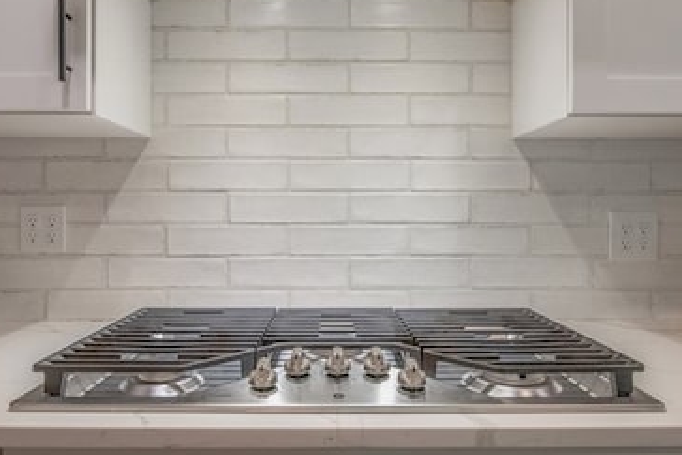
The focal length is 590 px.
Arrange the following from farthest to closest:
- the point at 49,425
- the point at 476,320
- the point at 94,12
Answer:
the point at 476,320 > the point at 94,12 > the point at 49,425

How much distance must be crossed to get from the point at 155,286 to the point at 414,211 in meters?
0.68

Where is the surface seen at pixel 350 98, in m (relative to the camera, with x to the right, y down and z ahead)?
(0.02, -0.32, 1.46)

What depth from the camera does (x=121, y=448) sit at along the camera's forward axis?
801 mm

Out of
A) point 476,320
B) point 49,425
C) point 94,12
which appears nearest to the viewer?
point 49,425

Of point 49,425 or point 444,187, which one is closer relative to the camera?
point 49,425

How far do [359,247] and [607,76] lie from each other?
0.68 meters

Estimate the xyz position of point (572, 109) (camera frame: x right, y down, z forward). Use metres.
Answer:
(0.43, -0.22, 1.10)

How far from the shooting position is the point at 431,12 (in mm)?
1453

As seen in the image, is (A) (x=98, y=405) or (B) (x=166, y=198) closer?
(A) (x=98, y=405)

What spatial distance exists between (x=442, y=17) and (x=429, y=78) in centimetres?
15

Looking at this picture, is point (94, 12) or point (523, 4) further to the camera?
point (523, 4)

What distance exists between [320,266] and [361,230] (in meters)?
0.14

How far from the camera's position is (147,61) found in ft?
4.62

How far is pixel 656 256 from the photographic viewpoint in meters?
1.48

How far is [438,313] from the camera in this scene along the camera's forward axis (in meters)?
1.39

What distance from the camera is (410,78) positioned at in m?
1.46

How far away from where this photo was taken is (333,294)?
1.48 m

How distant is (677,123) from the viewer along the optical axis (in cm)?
121

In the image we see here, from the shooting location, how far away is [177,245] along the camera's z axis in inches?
57.7

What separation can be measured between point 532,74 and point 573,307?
0.59 metres

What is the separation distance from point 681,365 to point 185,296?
108cm

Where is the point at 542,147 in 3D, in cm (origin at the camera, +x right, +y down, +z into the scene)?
(50, -20, 147)
